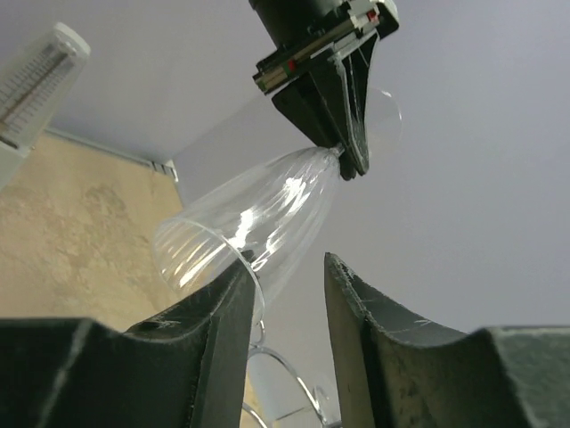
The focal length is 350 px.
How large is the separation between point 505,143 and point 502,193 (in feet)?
0.279

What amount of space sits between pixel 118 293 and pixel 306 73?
0.425 m

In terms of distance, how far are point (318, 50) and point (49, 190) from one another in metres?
0.450

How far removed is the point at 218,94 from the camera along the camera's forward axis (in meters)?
0.708

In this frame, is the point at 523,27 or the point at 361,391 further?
the point at 523,27

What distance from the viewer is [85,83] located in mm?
551

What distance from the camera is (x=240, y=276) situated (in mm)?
113

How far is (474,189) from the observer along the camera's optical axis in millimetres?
584

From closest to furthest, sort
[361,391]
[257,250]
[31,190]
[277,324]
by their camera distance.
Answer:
[361,391]
[257,250]
[31,190]
[277,324]

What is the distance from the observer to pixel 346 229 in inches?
26.00

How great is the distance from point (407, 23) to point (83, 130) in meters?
0.637

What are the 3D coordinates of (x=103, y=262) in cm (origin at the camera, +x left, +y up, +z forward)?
(27.3, -6.3, 50.4)

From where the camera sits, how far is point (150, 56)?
0.561m

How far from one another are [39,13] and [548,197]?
76.0 cm

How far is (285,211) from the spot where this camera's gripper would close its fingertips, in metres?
0.030

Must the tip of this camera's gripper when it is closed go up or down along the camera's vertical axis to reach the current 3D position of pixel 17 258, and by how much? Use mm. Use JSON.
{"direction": "down", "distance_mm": 27}

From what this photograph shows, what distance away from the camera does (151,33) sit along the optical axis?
1.728 ft

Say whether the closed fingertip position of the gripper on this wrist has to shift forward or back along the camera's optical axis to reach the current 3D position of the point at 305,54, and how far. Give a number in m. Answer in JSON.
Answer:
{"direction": "forward", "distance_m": 0.074}

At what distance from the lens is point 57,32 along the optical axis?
34.5 centimetres

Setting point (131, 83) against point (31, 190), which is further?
point (131, 83)

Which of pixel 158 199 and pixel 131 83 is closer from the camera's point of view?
pixel 131 83

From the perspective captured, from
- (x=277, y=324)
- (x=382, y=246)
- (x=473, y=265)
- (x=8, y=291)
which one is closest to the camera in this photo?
(x=8, y=291)

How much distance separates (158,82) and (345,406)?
0.647m

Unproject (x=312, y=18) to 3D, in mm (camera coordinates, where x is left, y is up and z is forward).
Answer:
(-13, 131, 226)

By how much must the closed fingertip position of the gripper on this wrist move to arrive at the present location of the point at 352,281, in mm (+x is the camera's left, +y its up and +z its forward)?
(-20, -1, -42)

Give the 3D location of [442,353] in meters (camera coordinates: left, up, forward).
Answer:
(-0.018, -0.016, 0.041)

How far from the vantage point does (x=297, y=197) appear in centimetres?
18.0
